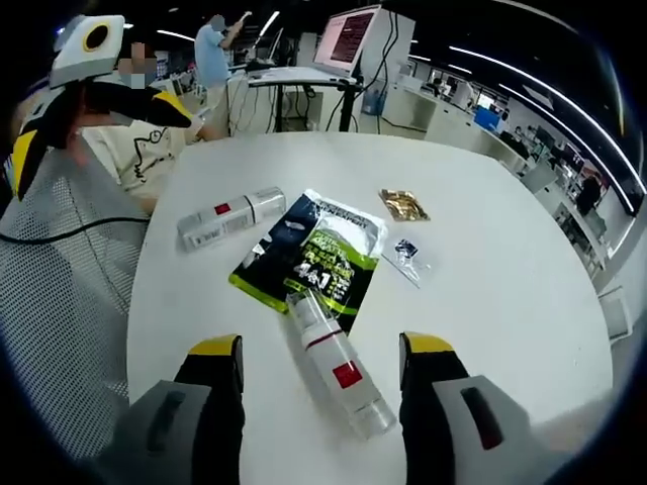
depth of the gold sachet at (402, 204)
Answer in centimeters. Leave out the unit. 29.5
Can you tell me which is farther away, pixel (199, 226) or the seated person at (152, 152)? seated person at (152, 152)
What depth does the camera see pixel (406, 129) at? Answer in centimeters. Leave out the unit. 300.9
Can you tell me which is farther away, pixel (330, 336) or pixel (254, 235)? pixel (254, 235)
What distance separates pixel (276, 324) from the camera? Answer in centimeters. Leave out the unit. 16.5
What depth does the camera see pixel (207, 263) at? Answer in centimeters. Leave out the unit. 19.4
